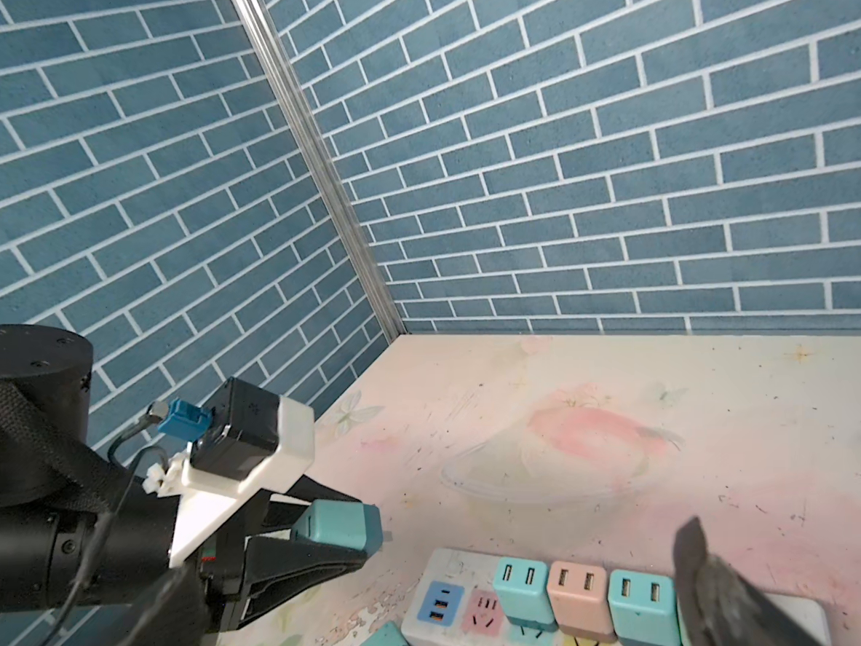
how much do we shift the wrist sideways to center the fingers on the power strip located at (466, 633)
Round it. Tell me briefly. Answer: 1 inch to the right, approximately.
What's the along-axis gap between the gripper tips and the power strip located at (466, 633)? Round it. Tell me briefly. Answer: 7 inches.
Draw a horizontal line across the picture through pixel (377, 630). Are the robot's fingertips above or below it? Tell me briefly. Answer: The robot's fingertips appear above pixel (377, 630) in the picture.
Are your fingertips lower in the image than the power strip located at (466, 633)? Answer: No.
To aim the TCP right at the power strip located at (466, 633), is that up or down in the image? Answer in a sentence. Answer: Move down in the image.
